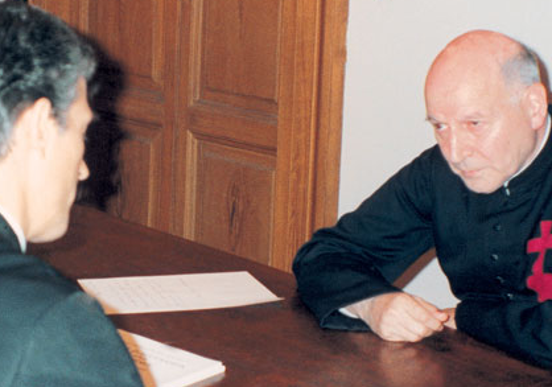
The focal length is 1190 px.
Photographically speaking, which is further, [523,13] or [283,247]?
[283,247]

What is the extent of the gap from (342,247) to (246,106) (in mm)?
1958

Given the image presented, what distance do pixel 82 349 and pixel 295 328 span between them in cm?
99

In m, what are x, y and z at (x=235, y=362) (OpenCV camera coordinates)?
(-0.06, 0.26, 1.85)

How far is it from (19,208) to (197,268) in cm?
109

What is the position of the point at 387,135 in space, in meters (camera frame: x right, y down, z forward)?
(0.35, -0.19, 3.83)

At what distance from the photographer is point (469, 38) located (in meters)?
2.26

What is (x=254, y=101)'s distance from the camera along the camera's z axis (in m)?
4.26

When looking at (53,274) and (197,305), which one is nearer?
(53,274)

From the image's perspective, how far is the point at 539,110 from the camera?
7.53 ft

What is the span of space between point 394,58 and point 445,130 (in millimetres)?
1554

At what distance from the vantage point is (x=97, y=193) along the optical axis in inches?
193

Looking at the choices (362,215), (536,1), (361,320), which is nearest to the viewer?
(361,320)

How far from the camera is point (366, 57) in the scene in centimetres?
388

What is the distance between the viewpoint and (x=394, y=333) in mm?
2002

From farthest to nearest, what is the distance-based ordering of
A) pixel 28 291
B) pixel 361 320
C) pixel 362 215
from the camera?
pixel 362 215
pixel 361 320
pixel 28 291

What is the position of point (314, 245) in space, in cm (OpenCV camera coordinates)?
(8, 10, 237)

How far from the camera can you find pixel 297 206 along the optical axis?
407 cm

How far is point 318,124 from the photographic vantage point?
402 centimetres

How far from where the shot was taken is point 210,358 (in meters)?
1.86

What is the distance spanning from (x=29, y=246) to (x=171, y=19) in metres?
2.31

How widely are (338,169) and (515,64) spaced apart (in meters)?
1.77

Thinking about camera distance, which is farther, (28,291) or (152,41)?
(152,41)
